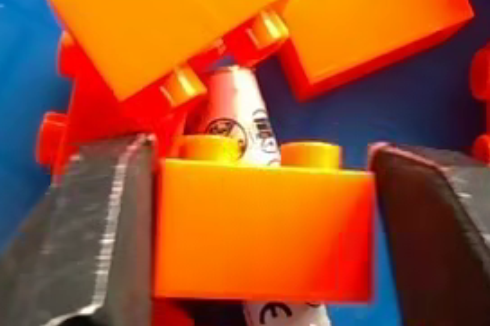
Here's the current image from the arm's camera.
The orange brick located at [245, 231]: how long?
a) 6 centimetres b) 3 centimetres
b
In terms of distance to the camera, which is greater: the orange brick located at [245, 231] or the grey AA battery located at [233, 110]?
a) the grey AA battery b) the orange brick
a
Estimate the orange brick located at [245, 231]'s real width, not how big it looks in the image. Roughly is fine.
2 centimetres.
